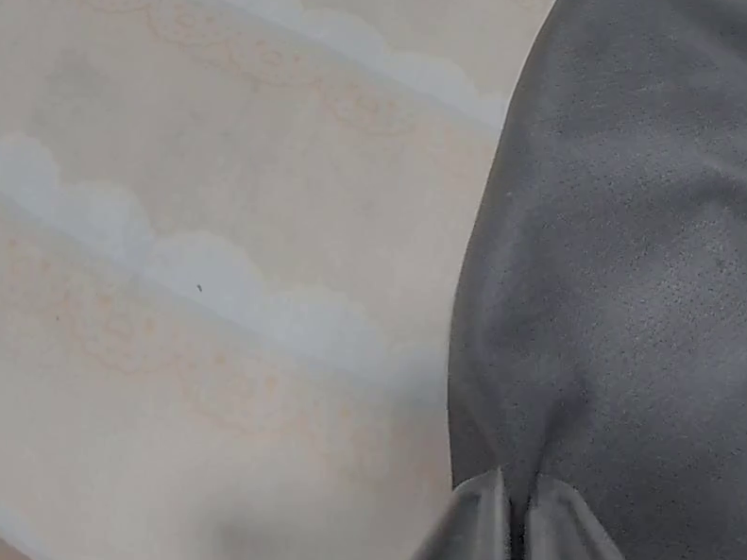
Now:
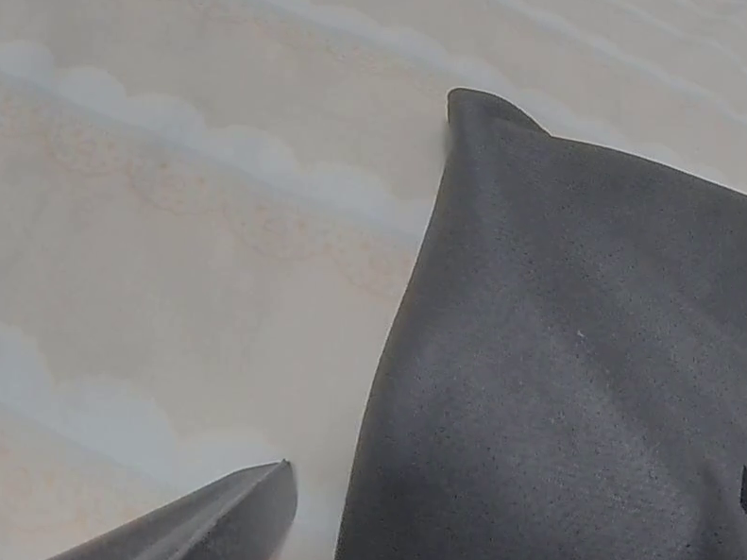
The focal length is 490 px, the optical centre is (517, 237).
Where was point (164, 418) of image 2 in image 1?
[385, 38]
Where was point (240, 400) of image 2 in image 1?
[436, 38]
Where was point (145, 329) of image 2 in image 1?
out of view
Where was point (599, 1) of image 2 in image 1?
out of view
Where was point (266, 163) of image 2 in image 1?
out of view
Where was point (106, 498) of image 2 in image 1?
[339, 73]
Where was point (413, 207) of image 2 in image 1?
out of view
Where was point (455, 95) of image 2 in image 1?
out of view
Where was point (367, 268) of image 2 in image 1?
out of view
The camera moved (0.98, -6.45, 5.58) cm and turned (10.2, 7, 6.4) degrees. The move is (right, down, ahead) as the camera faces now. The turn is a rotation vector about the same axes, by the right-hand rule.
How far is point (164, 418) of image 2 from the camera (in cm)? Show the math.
Match in image 1: (385, 38)
Lens distortion: too large to triangulate
Depth ~ 8.1 cm
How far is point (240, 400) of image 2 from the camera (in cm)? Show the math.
Match in image 1: (436, 38)
Lens distortion: too large to triangulate
Depth ~ 9.0 cm
